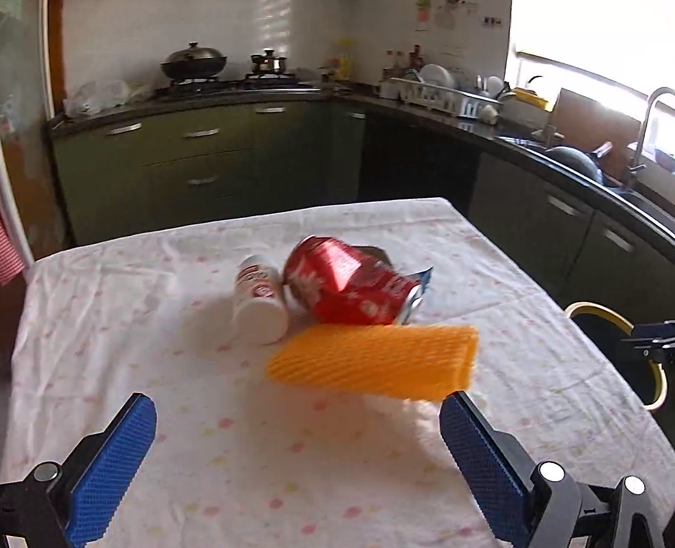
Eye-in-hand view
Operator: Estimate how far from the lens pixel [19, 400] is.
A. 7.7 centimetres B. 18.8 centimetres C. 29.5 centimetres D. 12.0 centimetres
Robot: B
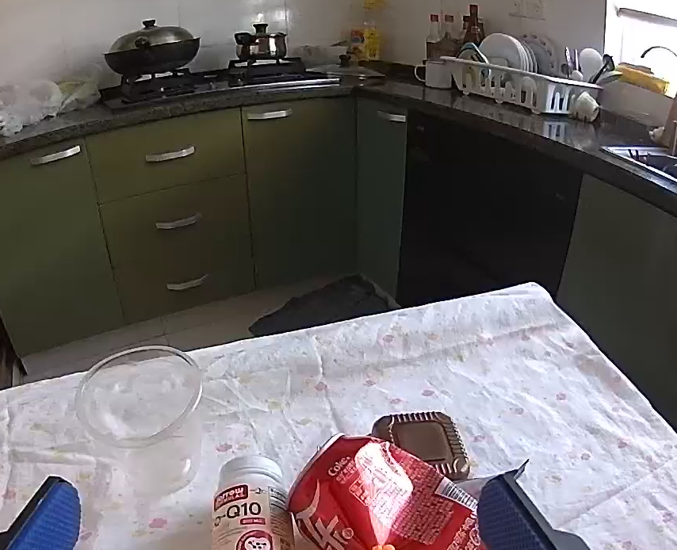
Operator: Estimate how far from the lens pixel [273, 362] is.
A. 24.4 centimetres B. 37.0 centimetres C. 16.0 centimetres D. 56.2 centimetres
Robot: B
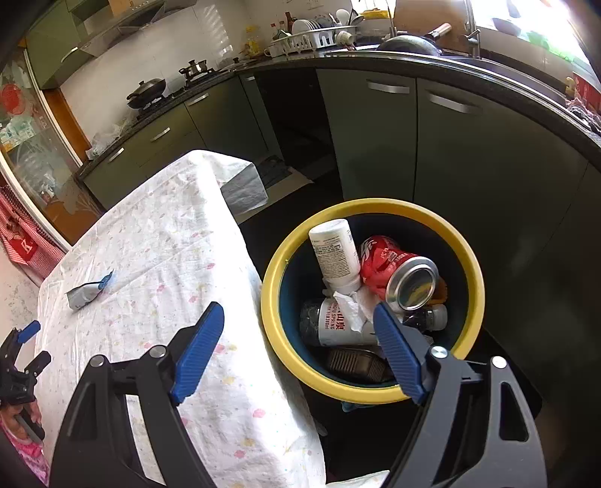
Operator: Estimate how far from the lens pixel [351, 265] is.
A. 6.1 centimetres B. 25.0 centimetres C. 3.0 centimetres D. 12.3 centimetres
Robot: B
